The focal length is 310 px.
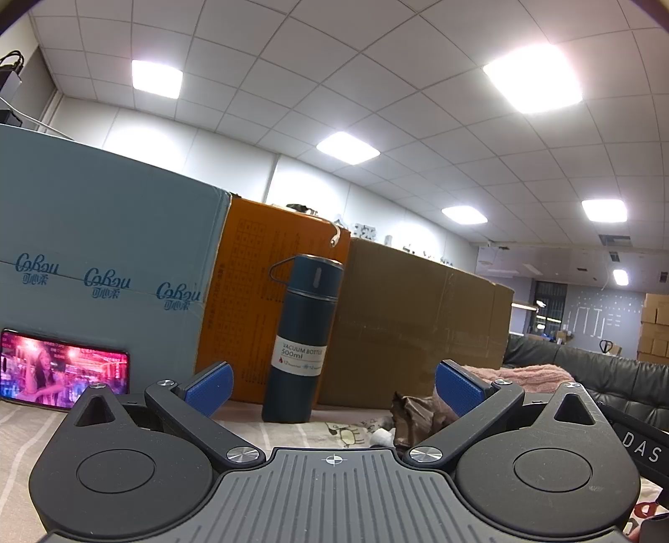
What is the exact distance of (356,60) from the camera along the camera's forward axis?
6.212ft

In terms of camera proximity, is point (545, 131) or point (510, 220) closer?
point (545, 131)

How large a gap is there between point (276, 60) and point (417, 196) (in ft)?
9.84

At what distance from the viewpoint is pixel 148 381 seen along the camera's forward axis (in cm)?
30.2

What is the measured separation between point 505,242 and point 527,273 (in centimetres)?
97.0

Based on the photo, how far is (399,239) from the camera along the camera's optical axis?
4958mm

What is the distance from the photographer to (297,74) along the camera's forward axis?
85.65 inches

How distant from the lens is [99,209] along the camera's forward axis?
0.808 feet

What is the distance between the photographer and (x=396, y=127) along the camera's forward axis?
9.099 ft

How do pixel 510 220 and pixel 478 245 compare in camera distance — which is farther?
pixel 478 245

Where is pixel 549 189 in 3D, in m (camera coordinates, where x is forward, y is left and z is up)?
(2.956, -2.506, 1.168)

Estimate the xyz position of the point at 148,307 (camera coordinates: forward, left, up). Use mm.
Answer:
(298, 209, -21)

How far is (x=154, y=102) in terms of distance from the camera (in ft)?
8.78

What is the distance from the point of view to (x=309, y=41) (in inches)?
68.84

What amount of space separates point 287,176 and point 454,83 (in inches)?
102.77

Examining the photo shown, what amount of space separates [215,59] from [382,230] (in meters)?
3.46

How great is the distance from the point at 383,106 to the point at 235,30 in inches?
57.25

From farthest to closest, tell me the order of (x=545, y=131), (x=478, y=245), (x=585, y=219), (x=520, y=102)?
(x=478, y=245) > (x=585, y=219) > (x=545, y=131) > (x=520, y=102)

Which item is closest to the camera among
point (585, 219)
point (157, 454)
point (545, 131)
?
point (157, 454)

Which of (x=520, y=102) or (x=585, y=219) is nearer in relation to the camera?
(x=520, y=102)

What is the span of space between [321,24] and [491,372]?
225.9 cm

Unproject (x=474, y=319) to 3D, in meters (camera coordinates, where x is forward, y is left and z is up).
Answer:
(0.578, -0.270, -0.062)

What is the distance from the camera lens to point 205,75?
2.23m
